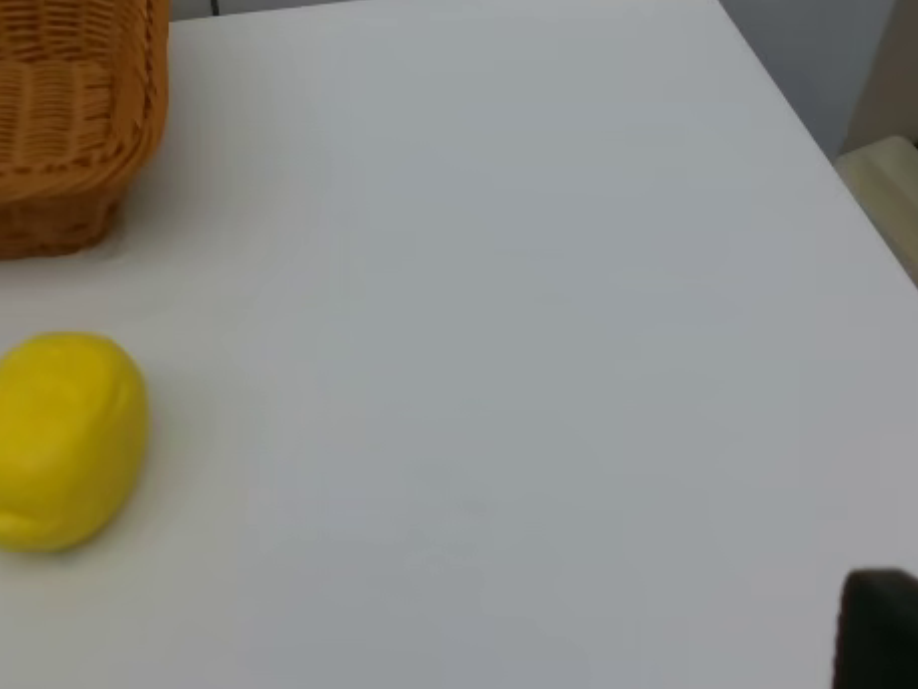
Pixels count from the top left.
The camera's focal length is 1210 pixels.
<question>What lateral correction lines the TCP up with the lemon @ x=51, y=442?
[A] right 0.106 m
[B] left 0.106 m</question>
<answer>B</answer>
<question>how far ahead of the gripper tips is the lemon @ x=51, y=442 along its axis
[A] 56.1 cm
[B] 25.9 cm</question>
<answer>B</answer>
